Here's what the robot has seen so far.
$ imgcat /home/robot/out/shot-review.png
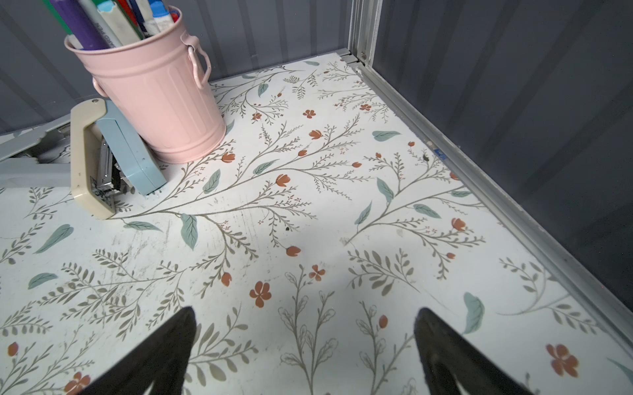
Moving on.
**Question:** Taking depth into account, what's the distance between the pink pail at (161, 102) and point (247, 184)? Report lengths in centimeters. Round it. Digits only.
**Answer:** 10

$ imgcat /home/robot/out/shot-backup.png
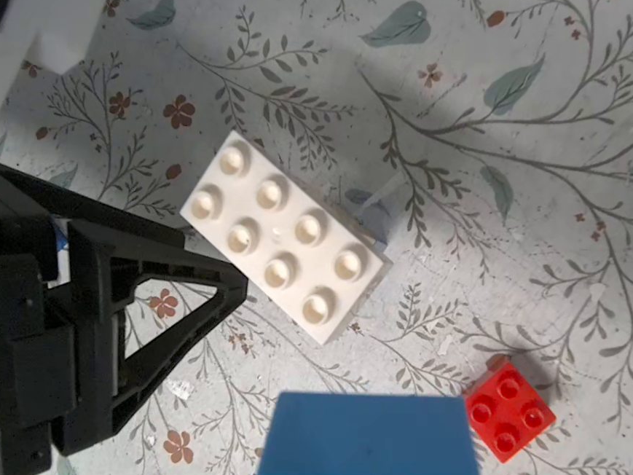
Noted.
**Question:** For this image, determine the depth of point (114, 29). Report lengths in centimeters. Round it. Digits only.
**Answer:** 29

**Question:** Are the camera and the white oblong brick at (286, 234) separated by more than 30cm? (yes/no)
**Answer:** No.

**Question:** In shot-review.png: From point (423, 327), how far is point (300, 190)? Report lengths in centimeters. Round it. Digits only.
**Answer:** 15

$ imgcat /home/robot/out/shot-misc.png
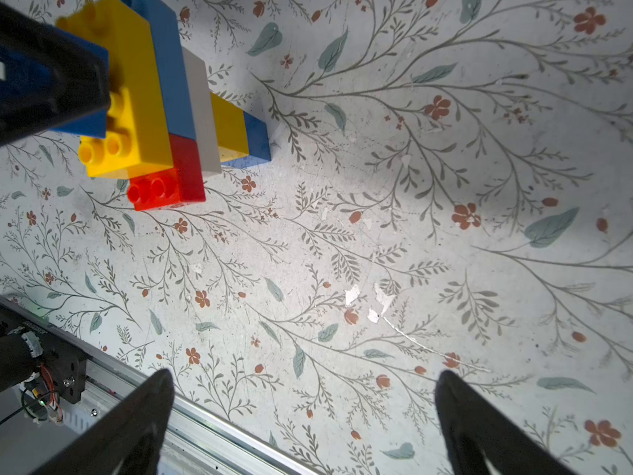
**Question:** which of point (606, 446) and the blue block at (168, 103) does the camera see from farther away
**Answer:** point (606, 446)

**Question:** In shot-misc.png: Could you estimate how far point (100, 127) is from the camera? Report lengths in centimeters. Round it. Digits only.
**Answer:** 10

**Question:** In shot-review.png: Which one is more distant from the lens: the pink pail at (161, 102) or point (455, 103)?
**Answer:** point (455, 103)

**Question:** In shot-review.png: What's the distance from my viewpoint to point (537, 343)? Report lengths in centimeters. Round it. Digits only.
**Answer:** 15

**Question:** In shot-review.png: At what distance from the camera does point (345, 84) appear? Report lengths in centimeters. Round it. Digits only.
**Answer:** 34

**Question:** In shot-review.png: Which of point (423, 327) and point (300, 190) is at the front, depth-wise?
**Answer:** point (423, 327)

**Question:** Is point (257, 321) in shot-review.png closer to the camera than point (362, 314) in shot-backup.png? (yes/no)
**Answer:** Yes.

